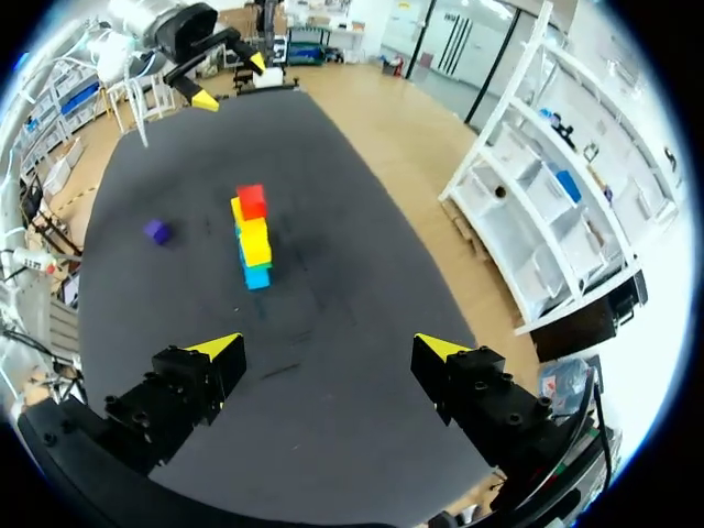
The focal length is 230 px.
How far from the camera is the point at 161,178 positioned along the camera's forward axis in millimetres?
388

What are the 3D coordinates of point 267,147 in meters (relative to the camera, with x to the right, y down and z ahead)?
(-0.158, -0.248, 0.476)

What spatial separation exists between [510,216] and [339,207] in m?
1.639

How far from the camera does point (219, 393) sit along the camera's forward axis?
0.225ft

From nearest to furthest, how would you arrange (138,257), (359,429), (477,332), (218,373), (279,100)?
1. (218,373)
2. (359,429)
3. (138,257)
4. (279,100)
5. (477,332)

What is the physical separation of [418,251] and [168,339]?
1.426 ft

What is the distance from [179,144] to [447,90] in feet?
11.388

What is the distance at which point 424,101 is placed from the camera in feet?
8.170

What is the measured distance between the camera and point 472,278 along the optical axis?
1.270 metres

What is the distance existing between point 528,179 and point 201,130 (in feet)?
5.133

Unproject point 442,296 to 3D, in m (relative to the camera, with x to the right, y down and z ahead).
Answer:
(0.180, 0.069, 0.364)

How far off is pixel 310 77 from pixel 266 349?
10.191 feet

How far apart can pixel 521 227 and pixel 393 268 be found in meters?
1.637

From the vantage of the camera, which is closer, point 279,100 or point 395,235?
point 395,235

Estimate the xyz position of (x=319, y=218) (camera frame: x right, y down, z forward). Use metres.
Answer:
(-0.030, -0.066, 0.400)

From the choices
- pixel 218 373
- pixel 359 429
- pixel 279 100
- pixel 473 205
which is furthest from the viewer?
pixel 473 205

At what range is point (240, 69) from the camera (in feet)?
5.492

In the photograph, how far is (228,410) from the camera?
23.0cm

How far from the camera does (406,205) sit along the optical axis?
4.810ft

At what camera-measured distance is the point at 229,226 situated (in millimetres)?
362

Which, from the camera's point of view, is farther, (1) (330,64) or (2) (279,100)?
(1) (330,64)

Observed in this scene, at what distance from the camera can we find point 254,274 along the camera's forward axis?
0.956 feet
